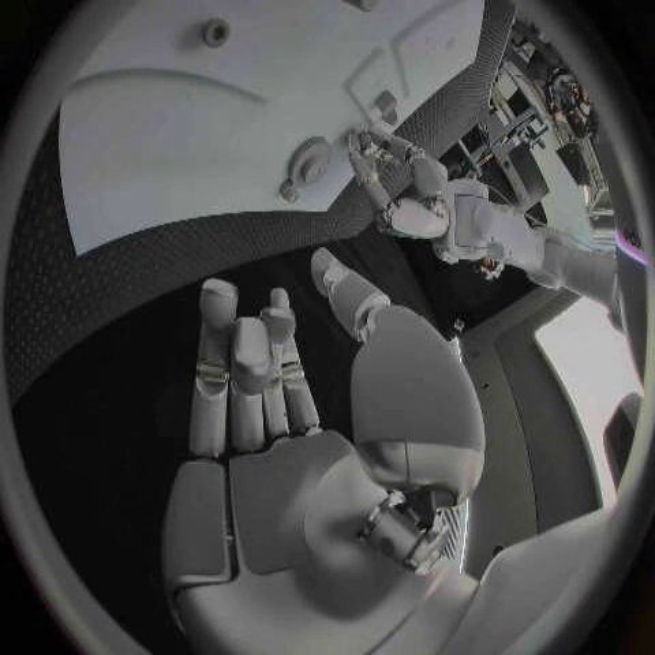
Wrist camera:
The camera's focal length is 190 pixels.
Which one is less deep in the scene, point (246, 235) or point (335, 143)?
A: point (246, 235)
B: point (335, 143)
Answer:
B
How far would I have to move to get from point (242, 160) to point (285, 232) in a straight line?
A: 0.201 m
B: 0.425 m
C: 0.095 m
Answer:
A
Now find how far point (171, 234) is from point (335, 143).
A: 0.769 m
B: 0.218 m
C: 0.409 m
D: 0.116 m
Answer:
B
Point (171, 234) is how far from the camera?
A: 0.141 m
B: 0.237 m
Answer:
A
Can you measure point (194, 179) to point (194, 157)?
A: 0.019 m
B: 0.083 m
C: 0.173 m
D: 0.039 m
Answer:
A
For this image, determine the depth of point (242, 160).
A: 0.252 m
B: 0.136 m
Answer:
B
